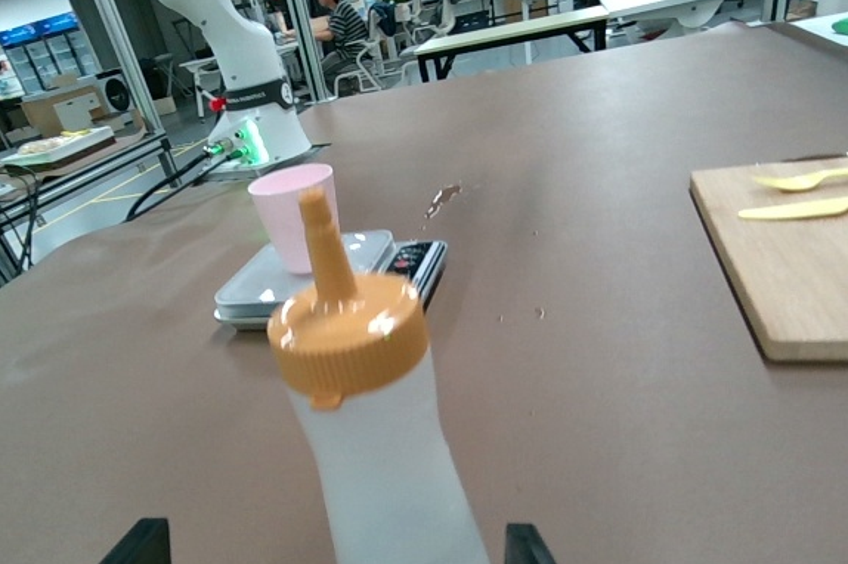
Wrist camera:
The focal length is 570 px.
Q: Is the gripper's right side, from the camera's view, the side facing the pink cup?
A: no
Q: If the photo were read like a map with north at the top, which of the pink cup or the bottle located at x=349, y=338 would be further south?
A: the bottle
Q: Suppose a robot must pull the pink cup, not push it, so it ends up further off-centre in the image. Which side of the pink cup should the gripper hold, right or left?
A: left
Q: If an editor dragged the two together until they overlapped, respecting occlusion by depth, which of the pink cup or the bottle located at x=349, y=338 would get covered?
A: the pink cup
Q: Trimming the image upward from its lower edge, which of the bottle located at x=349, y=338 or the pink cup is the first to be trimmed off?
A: the bottle
